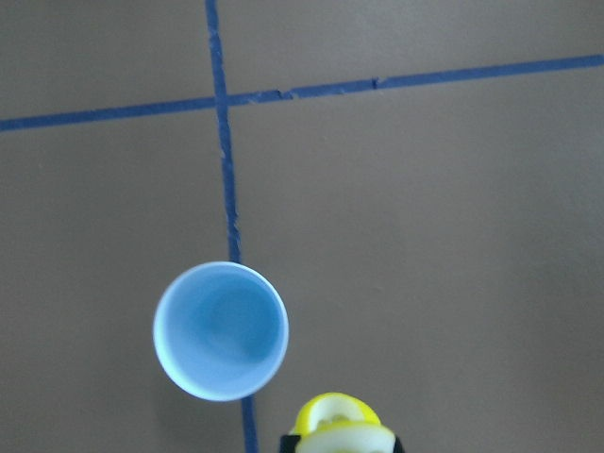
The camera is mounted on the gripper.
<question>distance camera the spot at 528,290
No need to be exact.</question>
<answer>0.34 metres.</answer>
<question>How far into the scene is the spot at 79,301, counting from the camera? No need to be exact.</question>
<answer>0.34 metres.</answer>
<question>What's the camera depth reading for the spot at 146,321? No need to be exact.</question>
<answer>0.33 metres.</answer>
